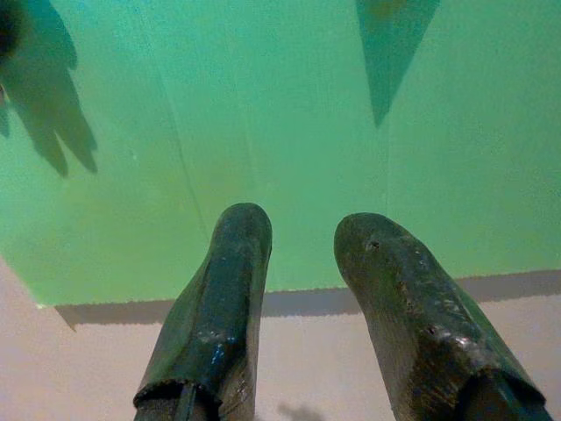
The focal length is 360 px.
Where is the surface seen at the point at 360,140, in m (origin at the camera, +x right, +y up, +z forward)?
(0.044, 0.035, 0.194)

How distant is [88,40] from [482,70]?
0.632 ft

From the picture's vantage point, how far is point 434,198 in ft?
0.699

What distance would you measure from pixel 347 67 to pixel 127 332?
0.284 metres

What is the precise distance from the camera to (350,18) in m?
0.162

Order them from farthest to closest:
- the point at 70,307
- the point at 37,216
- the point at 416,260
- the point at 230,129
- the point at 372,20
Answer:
the point at 70,307 > the point at 37,216 > the point at 230,129 > the point at 372,20 > the point at 416,260

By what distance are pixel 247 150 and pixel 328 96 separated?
0.052 m

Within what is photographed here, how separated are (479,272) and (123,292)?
0.260m

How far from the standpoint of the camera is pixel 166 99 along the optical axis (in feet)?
0.608

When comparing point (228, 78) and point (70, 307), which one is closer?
point (228, 78)

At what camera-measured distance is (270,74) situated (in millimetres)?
177

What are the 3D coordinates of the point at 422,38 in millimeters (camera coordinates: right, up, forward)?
(67, 78, 166)

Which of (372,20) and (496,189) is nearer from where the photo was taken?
(372,20)

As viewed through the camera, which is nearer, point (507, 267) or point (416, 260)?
point (416, 260)

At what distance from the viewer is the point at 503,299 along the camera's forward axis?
10.79 inches

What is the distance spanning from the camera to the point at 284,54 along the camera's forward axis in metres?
0.172

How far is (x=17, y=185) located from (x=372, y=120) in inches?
8.49

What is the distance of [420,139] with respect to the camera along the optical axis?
0.193m

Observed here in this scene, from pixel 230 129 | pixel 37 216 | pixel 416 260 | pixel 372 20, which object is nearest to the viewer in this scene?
pixel 416 260

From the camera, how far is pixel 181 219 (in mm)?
227

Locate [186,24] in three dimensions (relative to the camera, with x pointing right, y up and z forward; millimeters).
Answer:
(-44, 85, 166)

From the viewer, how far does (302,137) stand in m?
0.194
